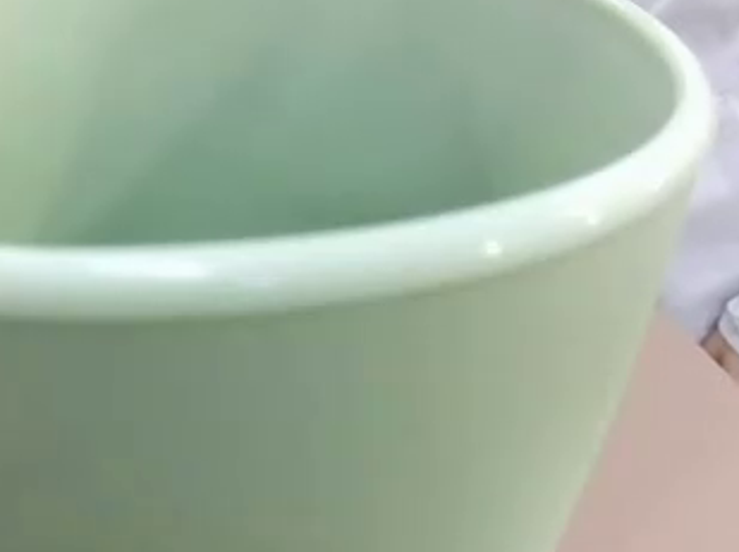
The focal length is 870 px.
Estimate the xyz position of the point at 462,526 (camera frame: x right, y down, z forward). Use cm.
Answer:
(0.7, 1.8, 6.2)

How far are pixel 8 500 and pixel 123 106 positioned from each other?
67 millimetres

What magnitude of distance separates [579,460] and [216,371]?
0.04m

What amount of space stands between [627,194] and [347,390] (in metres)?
0.02

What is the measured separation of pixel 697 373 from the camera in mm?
359

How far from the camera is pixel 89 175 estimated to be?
0.358 feet

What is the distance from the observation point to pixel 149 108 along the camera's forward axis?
0.11 meters

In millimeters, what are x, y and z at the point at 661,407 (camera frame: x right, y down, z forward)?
(120, 50, 339)

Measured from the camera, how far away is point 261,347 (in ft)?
0.16

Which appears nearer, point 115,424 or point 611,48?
point 115,424

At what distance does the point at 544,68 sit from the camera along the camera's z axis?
0.297 ft

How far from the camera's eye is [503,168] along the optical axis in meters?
0.10

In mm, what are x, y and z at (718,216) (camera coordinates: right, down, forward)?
(251, -46, 588)

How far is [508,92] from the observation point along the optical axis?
0.10m

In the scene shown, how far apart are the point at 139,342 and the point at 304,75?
0.07 meters

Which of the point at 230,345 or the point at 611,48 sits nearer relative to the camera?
the point at 230,345

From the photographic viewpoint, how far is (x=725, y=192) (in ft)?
1.90

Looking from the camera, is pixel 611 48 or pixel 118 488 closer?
pixel 118 488

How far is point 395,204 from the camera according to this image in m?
0.11

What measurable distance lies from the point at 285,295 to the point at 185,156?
0.07 metres
